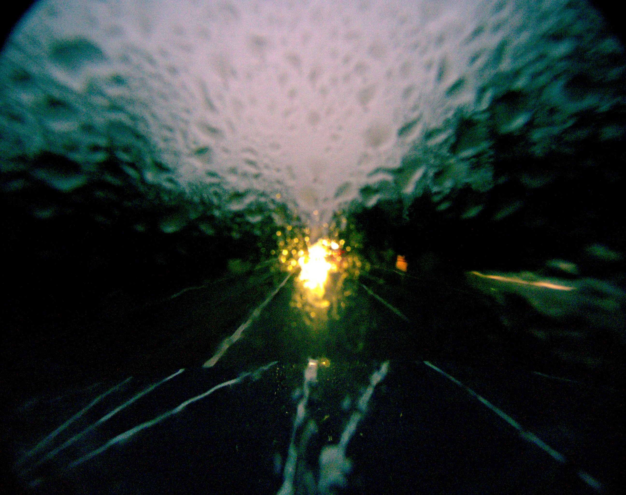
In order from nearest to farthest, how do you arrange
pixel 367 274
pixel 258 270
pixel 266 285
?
1. pixel 266 285
2. pixel 367 274
3. pixel 258 270

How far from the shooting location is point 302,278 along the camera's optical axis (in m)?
12.4

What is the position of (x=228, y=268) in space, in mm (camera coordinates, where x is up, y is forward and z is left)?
(-1850, 21453, 8370)

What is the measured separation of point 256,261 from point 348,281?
79.2ft

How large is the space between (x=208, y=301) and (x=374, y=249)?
122 ft

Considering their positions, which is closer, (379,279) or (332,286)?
(332,286)

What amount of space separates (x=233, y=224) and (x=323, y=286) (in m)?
22.9

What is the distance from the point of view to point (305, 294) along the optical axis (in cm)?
800

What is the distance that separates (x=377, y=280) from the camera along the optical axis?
10.9 meters

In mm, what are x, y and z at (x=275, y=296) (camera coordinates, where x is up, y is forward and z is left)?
(-1657, 7866, 1373)

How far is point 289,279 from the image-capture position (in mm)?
12088

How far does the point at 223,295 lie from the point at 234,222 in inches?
864

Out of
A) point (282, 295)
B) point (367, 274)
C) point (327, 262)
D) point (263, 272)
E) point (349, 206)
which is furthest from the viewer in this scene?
point (349, 206)

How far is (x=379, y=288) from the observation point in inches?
348

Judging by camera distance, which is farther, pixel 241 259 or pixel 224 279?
pixel 241 259

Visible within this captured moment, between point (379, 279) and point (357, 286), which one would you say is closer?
point (357, 286)

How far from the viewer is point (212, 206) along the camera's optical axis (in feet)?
210

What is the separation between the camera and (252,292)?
29.8 feet

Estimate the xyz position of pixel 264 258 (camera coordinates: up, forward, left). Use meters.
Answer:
(-1.44, 35.73, 8.17)

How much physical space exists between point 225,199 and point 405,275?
213 ft

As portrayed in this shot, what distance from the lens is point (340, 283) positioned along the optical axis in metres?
10.2

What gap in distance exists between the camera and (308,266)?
20247 millimetres

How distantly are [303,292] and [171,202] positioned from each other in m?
11.8
